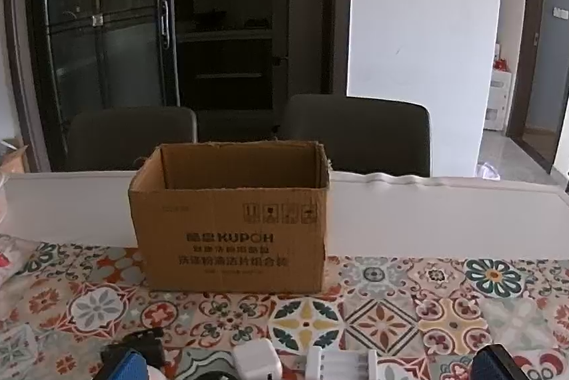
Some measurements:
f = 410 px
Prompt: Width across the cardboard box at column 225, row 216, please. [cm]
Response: 22 cm.

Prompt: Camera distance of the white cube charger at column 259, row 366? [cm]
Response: 39 cm.

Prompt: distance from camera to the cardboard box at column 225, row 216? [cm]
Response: 45 cm.

